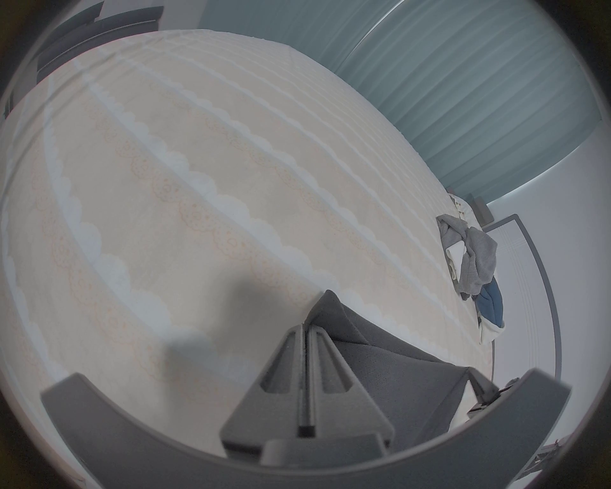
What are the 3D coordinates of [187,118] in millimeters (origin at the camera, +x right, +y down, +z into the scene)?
(-109, -118, 110)

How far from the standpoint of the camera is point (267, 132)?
0.15 metres

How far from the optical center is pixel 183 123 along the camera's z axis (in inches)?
4.16

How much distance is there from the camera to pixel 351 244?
15.2cm

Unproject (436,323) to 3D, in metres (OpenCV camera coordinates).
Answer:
(0.202, 0.120, 0.196)

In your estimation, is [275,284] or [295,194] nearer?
[275,284]

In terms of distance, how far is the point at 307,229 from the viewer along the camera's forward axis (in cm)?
13.1

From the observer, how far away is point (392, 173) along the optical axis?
307 mm

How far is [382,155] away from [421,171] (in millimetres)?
411

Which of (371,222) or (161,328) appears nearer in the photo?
(161,328)

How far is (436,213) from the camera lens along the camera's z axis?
16.42 inches

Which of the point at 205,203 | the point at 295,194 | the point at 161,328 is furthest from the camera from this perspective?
the point at 295,194

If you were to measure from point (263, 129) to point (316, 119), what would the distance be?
0.400ft

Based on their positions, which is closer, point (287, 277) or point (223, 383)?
point (223, 383)

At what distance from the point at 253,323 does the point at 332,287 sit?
64 mm

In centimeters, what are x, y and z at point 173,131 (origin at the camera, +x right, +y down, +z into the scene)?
(-11.1, -9.6, 9.9)

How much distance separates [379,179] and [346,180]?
0.321 feet

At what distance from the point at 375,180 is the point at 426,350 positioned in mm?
256

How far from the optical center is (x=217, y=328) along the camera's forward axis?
0.08m

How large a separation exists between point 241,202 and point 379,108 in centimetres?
142.2

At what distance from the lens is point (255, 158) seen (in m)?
0.13

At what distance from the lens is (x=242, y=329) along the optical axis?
0.08 meters

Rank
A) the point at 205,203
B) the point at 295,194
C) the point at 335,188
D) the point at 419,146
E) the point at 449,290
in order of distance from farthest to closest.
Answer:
the point at 419,146, the point at 449,290, the point at 335,188, the point at 295,194, the point at 205,203
